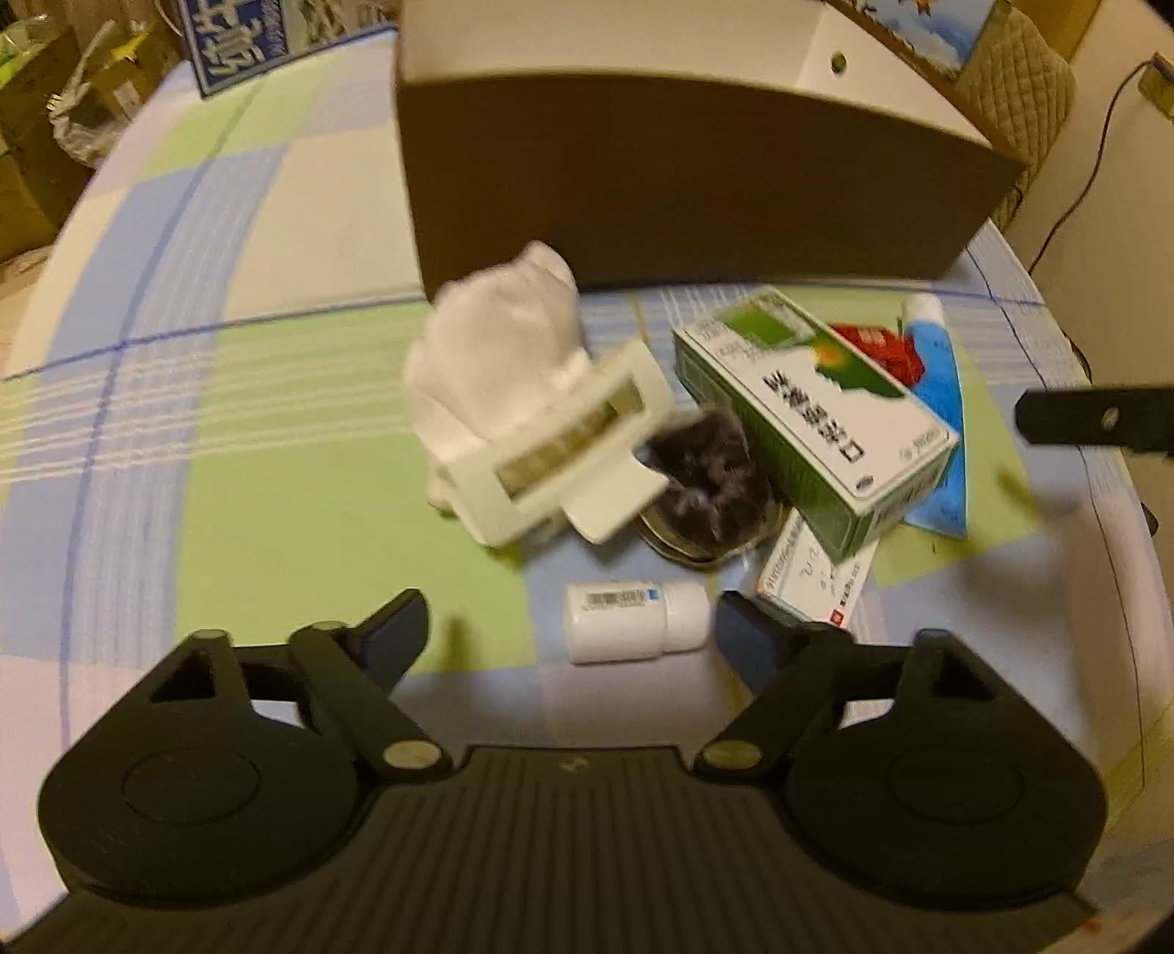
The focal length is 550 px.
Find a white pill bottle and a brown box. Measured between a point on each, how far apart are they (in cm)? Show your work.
White pill bottle: pixel (625, 621), depth: about 17.0 cm
Brown box: pixel (687, 140), depth: about 18.5 cm
Difference in the image plane: about 17.9 cm
Depth difference = 18.5 - 17.0 = 1.5 cm
Straight-line distance = sqrt(difference in the image plane^2 + depth difference^2) = sqrt(17.9^2 + 1.5^2) = 18.0 cm
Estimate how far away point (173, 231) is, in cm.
26.0
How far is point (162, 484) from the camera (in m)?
0.20
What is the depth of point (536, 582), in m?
0.20
